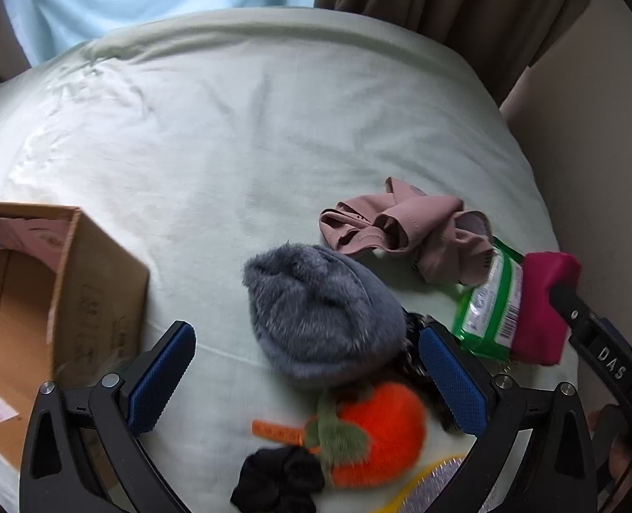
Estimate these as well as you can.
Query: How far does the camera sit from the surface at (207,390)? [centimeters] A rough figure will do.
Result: Around 16 centimeters
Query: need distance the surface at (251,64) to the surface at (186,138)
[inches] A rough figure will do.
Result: Around 6 inches
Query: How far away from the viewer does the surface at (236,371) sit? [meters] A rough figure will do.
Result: Around 0.17 meters
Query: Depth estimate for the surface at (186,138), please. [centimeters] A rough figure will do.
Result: Around 23 centimeters
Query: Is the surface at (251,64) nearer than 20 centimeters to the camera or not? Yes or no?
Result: No
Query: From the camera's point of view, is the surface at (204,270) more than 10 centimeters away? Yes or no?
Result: Yes
